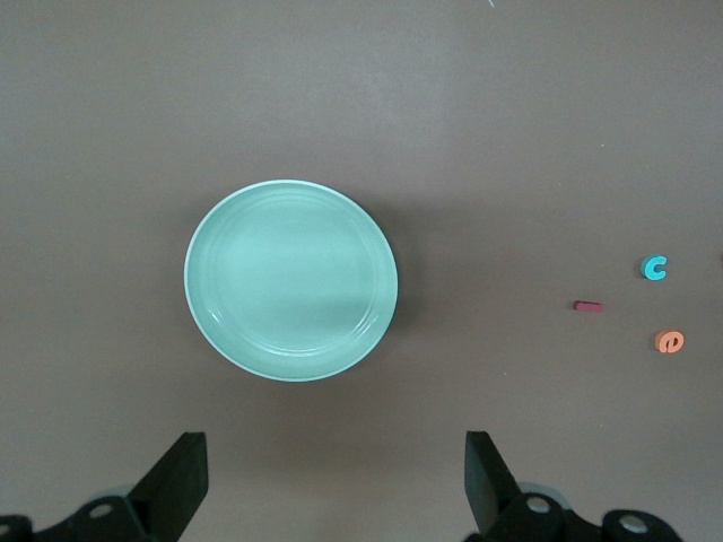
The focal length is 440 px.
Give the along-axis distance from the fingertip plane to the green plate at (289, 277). 27.0 centimeters
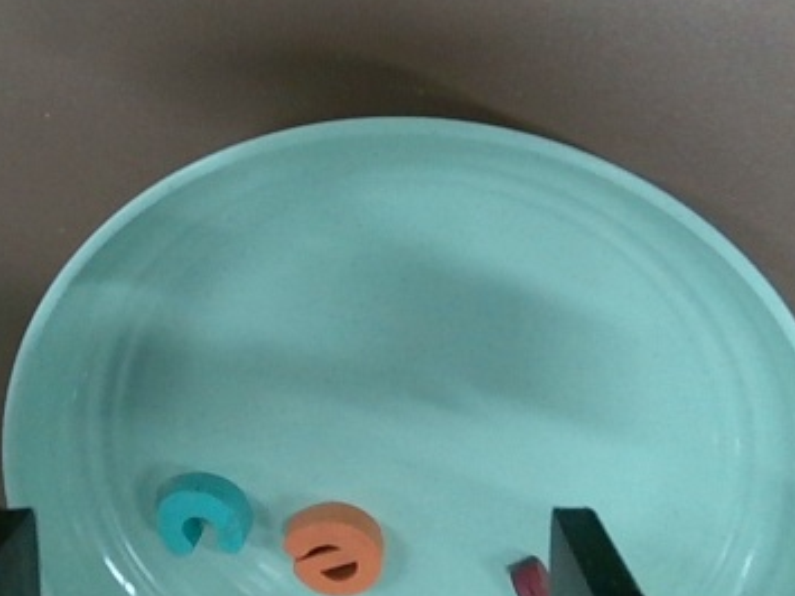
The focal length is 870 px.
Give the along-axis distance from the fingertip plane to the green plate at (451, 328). 5.1 centimeters
